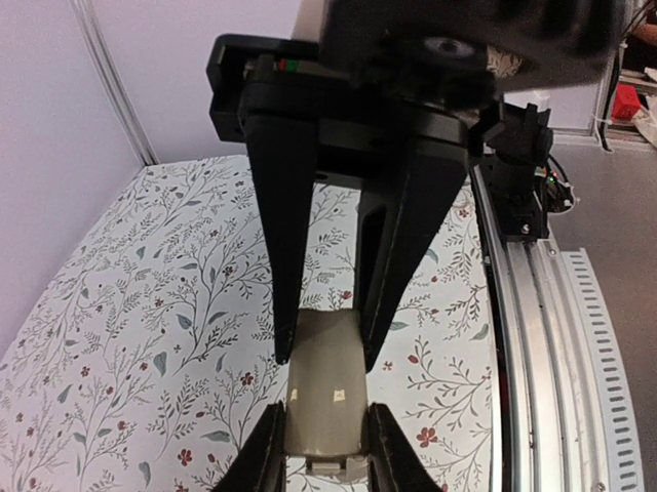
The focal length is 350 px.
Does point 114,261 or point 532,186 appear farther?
point 114,261

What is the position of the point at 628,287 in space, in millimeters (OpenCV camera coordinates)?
(363, 56, 309)

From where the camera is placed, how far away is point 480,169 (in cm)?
51.0

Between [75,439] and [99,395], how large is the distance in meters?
0.07

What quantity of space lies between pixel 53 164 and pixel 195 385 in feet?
1.73

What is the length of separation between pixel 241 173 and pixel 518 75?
61.8 cm

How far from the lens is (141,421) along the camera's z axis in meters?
0.31

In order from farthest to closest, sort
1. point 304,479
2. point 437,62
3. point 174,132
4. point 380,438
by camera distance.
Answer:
1. point 174,132
2. point 304,479
3. point 380,438
4. point 437,62

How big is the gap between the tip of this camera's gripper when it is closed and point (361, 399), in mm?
12

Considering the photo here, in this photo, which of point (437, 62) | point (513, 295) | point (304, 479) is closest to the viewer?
point (437, 62)

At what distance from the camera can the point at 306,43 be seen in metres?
0.10

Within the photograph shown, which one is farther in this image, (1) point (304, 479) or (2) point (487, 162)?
(2) point (487, 162)

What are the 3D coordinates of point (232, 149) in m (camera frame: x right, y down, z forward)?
(-0.206, -0.204, 0.741)

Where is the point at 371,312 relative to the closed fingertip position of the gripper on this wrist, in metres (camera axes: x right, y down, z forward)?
(0.015, -0.028, 0.020)

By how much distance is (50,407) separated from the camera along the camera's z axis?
32.5 centimetres

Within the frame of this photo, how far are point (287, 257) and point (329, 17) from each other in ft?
0.23

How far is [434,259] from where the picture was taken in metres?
0.41

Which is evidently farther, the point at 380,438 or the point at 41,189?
the point at 41,189

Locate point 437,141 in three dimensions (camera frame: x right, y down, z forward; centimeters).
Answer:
(3.3, -2.9, 9.8)

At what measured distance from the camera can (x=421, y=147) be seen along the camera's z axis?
97 millimetres

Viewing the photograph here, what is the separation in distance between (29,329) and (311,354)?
1.976ft

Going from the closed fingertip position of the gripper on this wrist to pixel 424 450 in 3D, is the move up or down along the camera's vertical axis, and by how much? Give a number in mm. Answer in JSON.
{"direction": "down", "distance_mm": 127}

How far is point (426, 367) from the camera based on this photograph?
1.021 ft

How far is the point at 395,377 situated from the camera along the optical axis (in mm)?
310

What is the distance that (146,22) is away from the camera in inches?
21.89

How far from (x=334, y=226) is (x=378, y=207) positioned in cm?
35.1

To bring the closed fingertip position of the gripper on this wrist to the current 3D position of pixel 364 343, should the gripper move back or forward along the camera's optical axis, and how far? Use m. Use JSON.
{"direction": "forward", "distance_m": 0.021}
